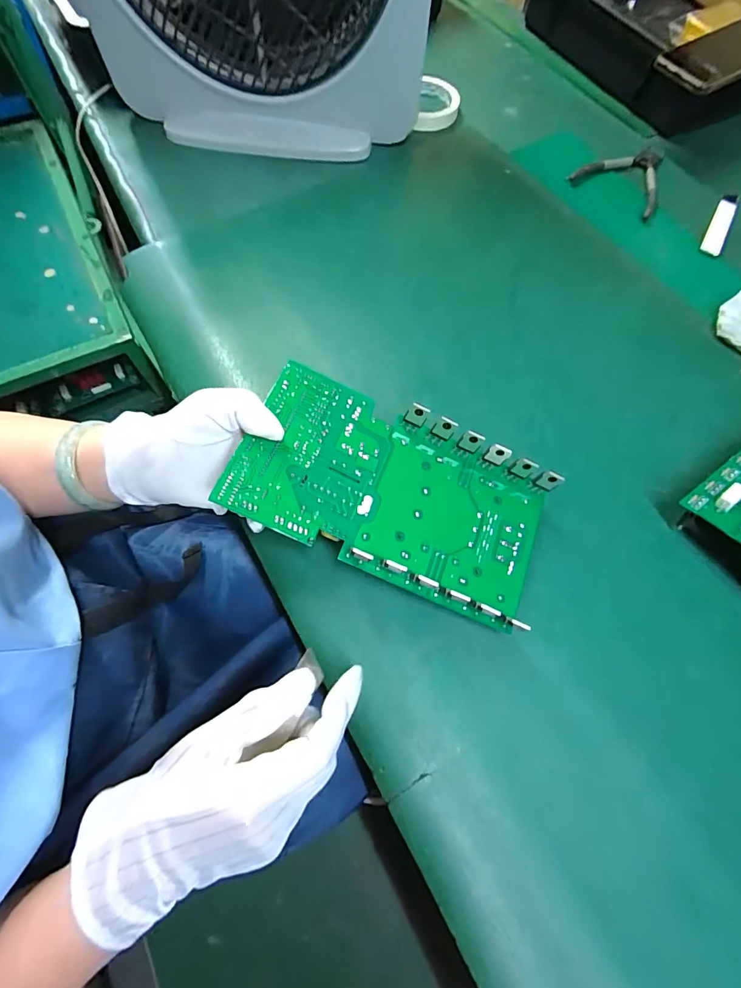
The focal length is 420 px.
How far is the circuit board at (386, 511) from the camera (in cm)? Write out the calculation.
Edges: (214, 486), (530, 627)
Physical size ≈ 25.9 cm
Apparent size = √((530 - 214)² + (627 - 486)²) = 346 px
Distance from the camera = focal length × physical size / apparent size = 420 × 25.9 / 346 = 31.4 cm
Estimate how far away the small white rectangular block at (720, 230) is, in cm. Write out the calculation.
Edges: (729, 195), (708, 256)
Physical size ≈ 7.8 cm
Apparent size = √((729 - 708)² + (256 - 195)²) = 65 px
Distance from the camera = focal length × physical size / apparent size = 420 × 7.8 / 65 = 50.4 cm
